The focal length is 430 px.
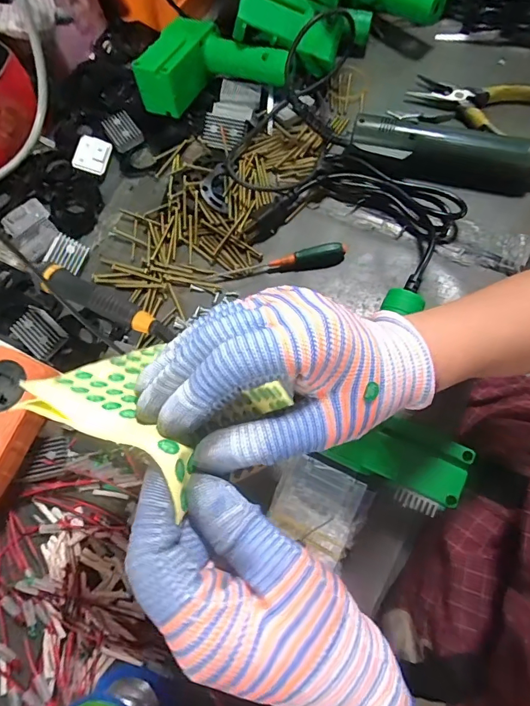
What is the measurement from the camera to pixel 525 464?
1.263ft

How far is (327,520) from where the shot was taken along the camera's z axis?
327 mm

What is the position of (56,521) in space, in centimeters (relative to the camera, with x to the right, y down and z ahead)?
(-17.6, 14.3, 37.2)

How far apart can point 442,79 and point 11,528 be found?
64.4 cm

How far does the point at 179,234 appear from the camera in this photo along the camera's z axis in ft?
1.494

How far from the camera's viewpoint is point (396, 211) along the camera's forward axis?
1.436 feet

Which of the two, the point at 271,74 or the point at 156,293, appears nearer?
the point at 156,293

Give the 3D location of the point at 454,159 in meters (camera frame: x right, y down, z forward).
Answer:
(0.192, -0.197, 0.435)

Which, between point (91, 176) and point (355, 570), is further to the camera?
point (91, 176)

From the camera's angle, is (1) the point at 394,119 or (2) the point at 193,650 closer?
(2) the point at 193,650

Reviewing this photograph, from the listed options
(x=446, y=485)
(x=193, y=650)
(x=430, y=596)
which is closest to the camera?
(x=193, y=650)

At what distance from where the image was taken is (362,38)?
514mm

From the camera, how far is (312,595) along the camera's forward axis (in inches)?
6.80

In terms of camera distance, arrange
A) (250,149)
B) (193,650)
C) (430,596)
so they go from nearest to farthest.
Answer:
(193,650) < (430,596) < (250,149)

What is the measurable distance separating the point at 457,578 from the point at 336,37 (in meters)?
0.570

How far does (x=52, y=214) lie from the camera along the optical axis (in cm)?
47.5

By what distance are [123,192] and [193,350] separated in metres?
0.370

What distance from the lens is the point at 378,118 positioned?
1.464 feet

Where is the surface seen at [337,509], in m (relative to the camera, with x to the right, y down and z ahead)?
(0.055, 0.119, 0.329)

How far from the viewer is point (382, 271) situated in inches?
16.86

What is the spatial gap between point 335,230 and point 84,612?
0.411 meters

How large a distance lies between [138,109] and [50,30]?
0.386 ft

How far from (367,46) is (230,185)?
26.6 centimetres
